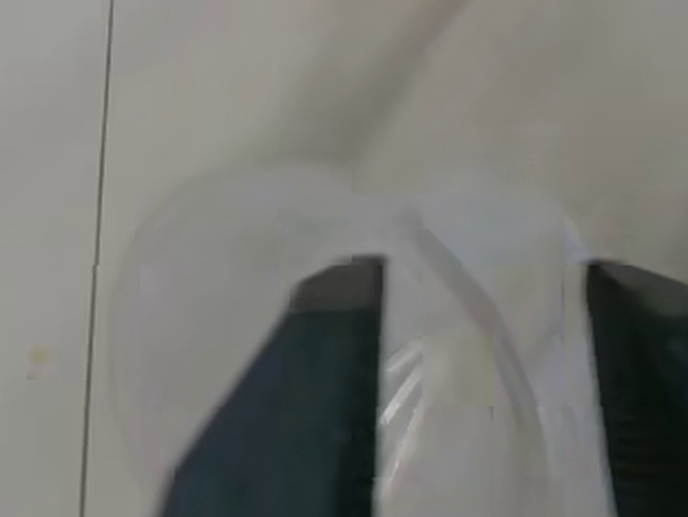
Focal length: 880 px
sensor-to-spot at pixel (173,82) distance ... 396 mm
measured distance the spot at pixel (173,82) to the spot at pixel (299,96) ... 75 mm
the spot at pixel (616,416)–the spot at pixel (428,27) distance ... 270 mm
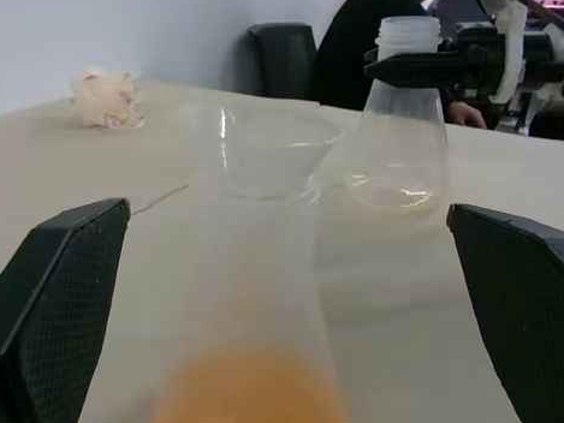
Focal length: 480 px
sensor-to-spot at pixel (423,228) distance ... 396 mm
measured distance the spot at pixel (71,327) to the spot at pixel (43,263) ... 10 mm
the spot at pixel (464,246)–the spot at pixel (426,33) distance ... 310 mm
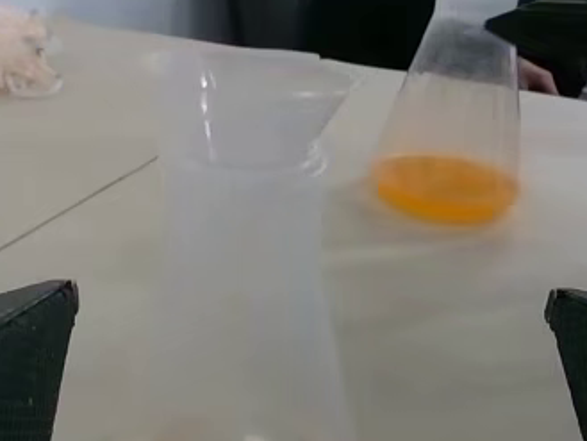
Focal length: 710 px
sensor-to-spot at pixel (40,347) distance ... 84 mm
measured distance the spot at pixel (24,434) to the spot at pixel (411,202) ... 375 mm
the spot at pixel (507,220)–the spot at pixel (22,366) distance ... 410 mm
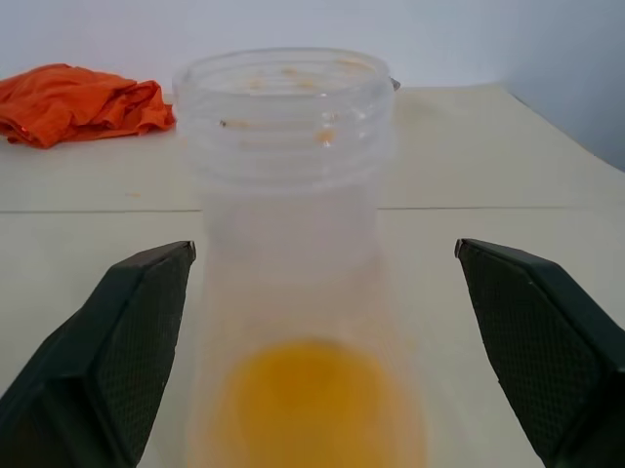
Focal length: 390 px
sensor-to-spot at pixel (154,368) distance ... 72 mm
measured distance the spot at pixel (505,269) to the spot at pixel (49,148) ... 569 mm
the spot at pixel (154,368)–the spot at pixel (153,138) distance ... 488 mm
